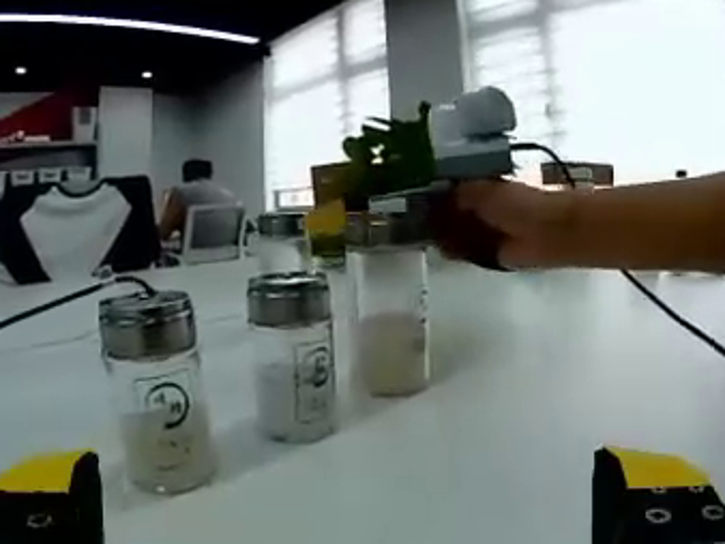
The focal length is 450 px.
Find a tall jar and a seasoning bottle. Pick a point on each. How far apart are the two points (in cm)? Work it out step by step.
Tall jar: pixel (149, 333), depth ≈ 17.1 cm
Seasoning bottle: pixel (286, 305), depth ≈ 22.5 cm
Difference across the image ≈ 5.1 cm
Depth difference = 22.5 − 17.1 = 5.4 cm
Straight-line distance = √(difference across the image² + depth difference²) = √(5.1² + 5.4²) = 7.4 cm
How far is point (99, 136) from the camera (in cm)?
429.6
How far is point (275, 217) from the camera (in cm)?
44.1
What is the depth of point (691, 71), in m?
1.644
